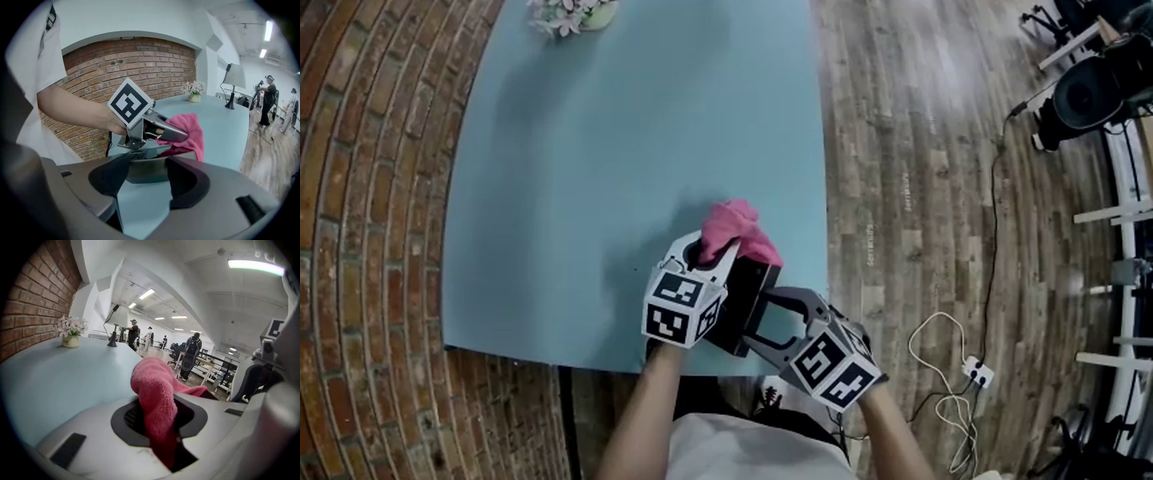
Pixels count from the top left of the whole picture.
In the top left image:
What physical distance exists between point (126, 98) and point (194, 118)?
0.152 meters

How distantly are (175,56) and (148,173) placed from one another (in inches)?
41.19

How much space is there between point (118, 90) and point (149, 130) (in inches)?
3.96

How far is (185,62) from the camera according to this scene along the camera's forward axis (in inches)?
28.24

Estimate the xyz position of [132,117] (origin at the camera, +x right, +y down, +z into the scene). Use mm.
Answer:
(-30, -3, 118)

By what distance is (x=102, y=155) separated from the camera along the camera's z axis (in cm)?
77.1

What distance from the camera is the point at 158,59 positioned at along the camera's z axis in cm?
60.0

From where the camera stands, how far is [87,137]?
61.1cm

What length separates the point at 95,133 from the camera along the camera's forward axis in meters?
0.637

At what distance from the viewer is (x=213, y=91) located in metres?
0.879

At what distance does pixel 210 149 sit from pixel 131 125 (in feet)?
0.911

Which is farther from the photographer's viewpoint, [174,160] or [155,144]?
[155,144]

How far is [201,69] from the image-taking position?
2.461 feet

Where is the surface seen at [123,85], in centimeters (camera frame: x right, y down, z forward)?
(-4.5, -5.8, 10.9)

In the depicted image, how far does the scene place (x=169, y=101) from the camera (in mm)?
681

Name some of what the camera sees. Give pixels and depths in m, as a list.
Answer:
- cloth (189, 129): 0.152 m

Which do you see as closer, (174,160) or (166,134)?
(174,160)

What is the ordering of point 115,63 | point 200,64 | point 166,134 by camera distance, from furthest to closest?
point 200,64
point 115,63
point 166,134
